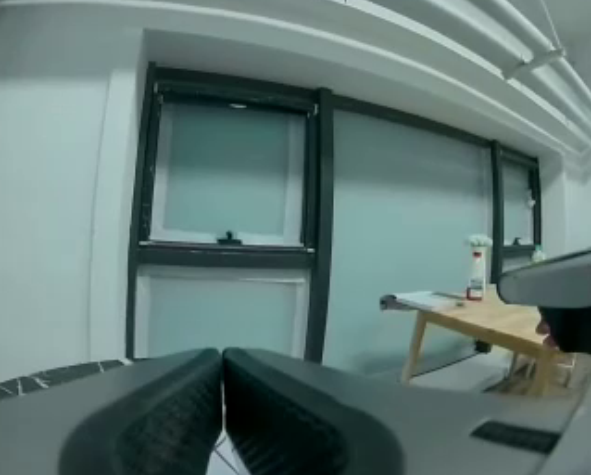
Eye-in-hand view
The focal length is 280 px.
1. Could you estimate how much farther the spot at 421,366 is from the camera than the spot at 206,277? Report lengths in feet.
2.1 feet
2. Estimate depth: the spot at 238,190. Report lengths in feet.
4.3 feet
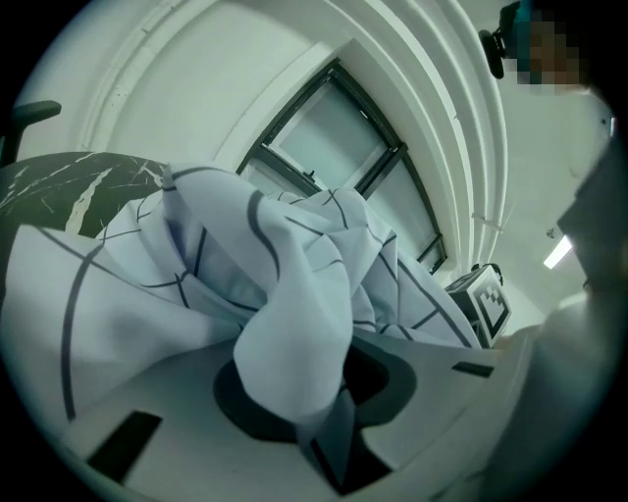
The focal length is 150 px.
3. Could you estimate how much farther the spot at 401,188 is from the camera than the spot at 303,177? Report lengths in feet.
1.0 feet
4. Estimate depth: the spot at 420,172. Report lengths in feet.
4.0 feet
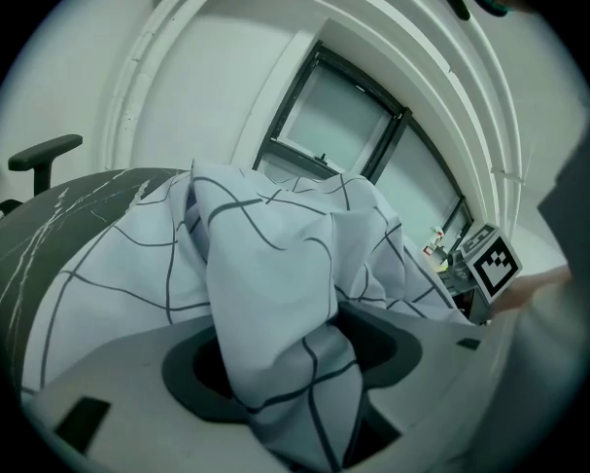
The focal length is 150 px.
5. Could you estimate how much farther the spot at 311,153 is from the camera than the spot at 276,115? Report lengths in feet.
0.8 feet
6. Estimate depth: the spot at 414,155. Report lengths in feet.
3.6 feet
